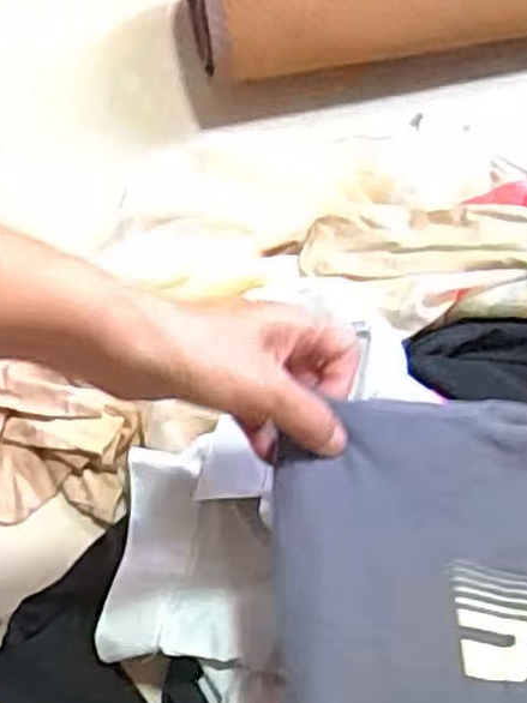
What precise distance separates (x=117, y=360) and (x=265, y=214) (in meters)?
0.281

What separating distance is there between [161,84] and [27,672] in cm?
44.1

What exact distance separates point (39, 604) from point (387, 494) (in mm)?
251

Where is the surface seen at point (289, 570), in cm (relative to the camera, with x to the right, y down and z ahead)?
(1.3, 11.1, 42.7)

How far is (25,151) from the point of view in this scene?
2.239 feet

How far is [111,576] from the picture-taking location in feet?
1.808

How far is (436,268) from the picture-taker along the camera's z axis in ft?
1.854

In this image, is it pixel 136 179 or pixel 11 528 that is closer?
pixel 11 528

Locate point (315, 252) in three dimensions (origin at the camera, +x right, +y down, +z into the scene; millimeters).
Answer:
(34, -63, 595)

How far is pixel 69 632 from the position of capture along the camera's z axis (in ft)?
1.776

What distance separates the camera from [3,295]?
0.336 meters

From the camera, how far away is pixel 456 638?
0.424 meters

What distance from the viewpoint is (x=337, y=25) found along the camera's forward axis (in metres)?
0.658

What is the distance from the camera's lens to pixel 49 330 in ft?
1.148

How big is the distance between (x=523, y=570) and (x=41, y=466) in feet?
1.051

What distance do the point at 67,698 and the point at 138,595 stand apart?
0.086 m

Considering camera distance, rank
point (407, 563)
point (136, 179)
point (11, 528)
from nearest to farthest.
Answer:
point (407, 563)
point (11, 528)
point (136, 179)

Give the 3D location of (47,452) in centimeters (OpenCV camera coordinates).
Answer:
(-14.6, 7.0, 57.9)

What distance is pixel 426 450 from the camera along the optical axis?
17.47 inches

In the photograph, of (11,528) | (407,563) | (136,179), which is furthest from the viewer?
(136,179)

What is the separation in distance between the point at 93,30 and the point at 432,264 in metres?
0.352
